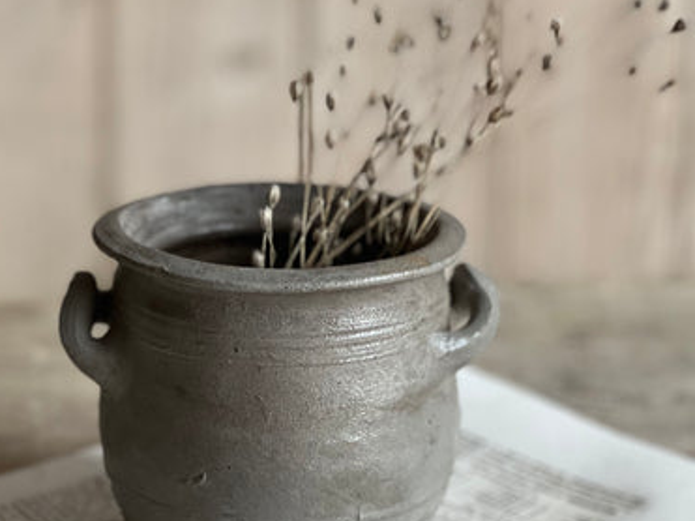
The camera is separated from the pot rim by 815 mm.
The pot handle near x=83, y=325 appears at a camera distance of 865 mm.
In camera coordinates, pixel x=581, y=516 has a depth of 945 mm.
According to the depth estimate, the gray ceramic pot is 830 mm from the camera.
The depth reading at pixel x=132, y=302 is 851 mm.
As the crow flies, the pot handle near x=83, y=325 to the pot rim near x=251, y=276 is 79 mm.
